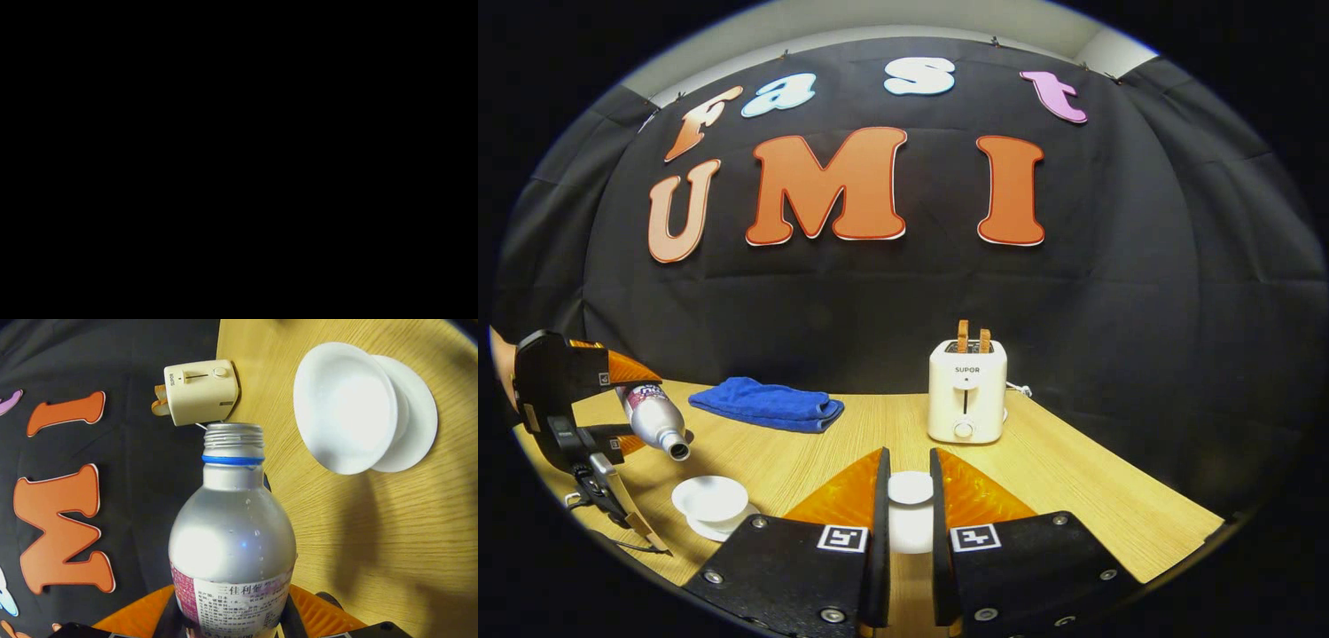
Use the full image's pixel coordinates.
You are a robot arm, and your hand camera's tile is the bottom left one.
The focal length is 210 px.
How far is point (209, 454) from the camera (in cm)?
8.5
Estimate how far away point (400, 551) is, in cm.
10.5
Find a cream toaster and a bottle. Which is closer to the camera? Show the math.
Cream toaster: at (201, 391), depth ≈ 32.8 cm
Bottle: at (232, 537), depth ≈ 7.7 cm
Compare the depths: 7.7 < 32.8
Closer: bottle
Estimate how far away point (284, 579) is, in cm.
8.6
